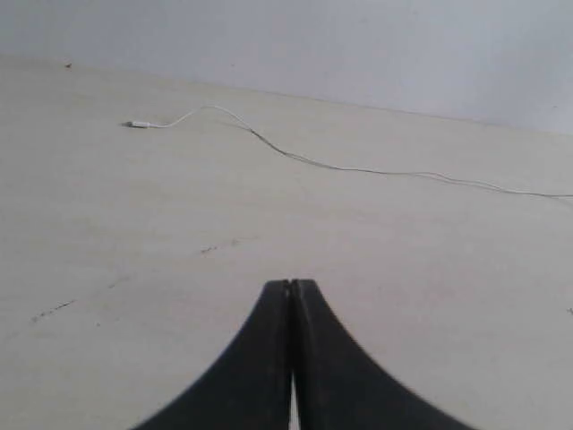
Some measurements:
Q: Of the two, point [316, 228] and point [394, 157], which one is farther back?
A: point [394, 157]
Q: Depth of point [417, 315] from the viewer? Roughly is fine.
A: 35 cm
Q: Tell me how much more distant point [99, 155] is than point [235, 391]. Roughly is fine.
A: 39 cm
